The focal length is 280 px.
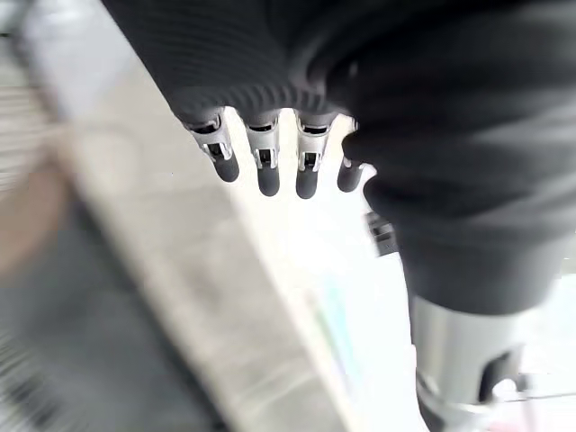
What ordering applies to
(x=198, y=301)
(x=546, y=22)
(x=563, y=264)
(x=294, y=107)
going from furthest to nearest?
(x=198, y=301), (x=294, y=107), (x=563, y=264), (x=546, y=22)

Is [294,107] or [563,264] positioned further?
[294,107]

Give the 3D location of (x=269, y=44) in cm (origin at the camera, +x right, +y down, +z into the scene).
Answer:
(-0.5, -4.0, 6.0)

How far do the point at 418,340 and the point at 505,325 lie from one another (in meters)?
0.025

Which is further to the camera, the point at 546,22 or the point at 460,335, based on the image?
the point at 460,335

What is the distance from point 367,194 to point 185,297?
272mm

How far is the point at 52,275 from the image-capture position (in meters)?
0.330

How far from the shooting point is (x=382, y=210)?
0.227 feet

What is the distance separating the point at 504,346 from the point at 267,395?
31.4 cm

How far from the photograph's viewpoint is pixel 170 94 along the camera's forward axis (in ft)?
0.276

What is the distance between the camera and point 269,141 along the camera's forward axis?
0.144 metres

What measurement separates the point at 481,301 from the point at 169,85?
9.7cm

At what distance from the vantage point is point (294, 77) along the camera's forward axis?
0.221 ft

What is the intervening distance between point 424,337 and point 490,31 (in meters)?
0.071

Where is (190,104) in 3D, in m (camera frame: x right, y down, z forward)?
(-0.032, -0.040, 0.088)

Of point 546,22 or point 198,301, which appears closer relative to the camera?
point 546,22

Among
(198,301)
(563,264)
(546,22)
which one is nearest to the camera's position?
(546,22)

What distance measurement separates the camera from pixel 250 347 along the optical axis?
0.999ft

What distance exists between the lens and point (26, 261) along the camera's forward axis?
13.05 inches

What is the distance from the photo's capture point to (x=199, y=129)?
0.397 ft

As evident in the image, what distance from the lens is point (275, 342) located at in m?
0.295

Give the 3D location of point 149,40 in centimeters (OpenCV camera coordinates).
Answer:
(-3.4, -4.6, 6.7)

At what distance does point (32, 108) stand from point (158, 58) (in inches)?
11.52
